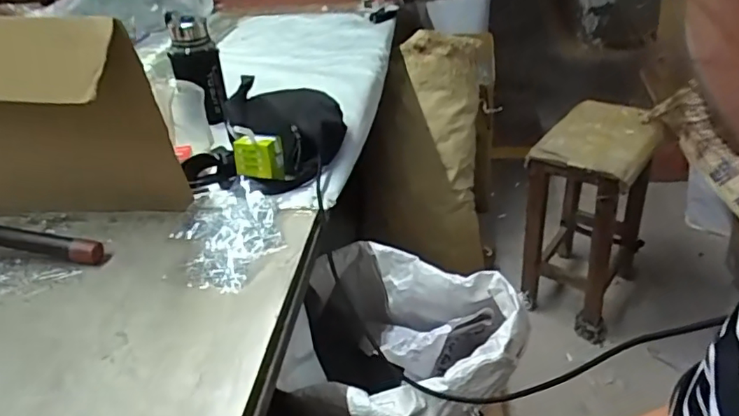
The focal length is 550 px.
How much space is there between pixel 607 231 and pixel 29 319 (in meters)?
1.208

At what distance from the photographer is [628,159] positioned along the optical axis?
1.273 metres

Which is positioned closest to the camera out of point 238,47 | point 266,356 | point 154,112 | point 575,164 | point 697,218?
point 266,356

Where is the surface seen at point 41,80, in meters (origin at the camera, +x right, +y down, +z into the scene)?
(-0.334, -0.129, 0.562)

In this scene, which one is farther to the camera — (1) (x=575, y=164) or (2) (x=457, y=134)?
(2) (x=457, y=134)

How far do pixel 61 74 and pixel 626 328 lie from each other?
61.15 inches

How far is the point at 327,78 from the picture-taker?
118.6cm

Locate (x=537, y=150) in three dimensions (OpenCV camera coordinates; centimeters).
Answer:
(41.2, -14.2, 135.7)

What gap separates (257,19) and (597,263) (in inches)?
50.04

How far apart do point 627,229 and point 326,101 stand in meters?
1.166

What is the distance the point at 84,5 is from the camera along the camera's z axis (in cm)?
187.4

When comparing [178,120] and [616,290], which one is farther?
[616,290]

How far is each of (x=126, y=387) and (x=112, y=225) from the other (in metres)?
0.296

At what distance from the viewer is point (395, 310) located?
2.578ft

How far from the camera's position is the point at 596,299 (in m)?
1.463

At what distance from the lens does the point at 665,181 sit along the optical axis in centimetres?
204.9

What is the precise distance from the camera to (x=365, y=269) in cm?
81.6

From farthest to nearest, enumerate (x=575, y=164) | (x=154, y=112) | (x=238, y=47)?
1. (x=238, y=47)
2. (x=575, y=164)
3. (x=154, y=112)

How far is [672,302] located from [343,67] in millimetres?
1221

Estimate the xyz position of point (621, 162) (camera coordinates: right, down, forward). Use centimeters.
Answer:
(57.4, -10.3, 125.9)

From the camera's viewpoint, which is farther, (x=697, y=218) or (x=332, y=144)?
(x=697, y=218)

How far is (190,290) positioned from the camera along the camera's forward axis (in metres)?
0.594

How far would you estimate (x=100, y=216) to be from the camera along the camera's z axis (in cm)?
73.4
